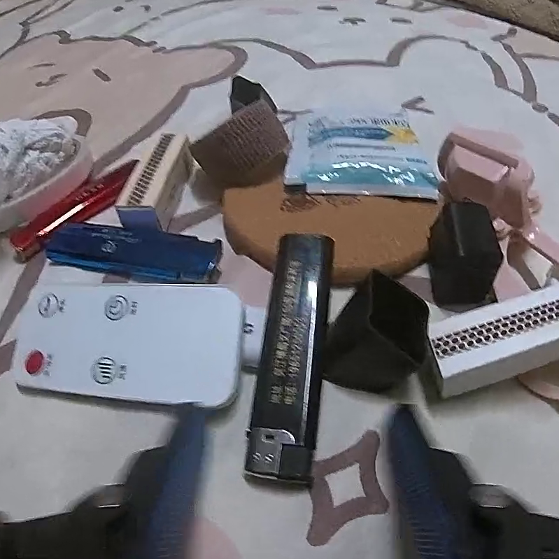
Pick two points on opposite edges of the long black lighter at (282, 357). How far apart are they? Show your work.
Real size: about 1.7 cm
Endpoints: (260, 355), (320, 361)
Size in the image = sqrt((320 - 260)^2 + (361 - 355)^2) = 60 px
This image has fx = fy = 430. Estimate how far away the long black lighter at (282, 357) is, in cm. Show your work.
Distance = focal length * real size / size in the image = 430 * 1.7 / 60 = 12.2 cm
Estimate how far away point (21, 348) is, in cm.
13.1
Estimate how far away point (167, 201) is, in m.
0.18
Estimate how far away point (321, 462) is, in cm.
11.7
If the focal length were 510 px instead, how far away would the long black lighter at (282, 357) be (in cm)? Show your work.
Distance = focal length * real size / size in the image = 510 * 1.7 / 60 = 14.4 cm
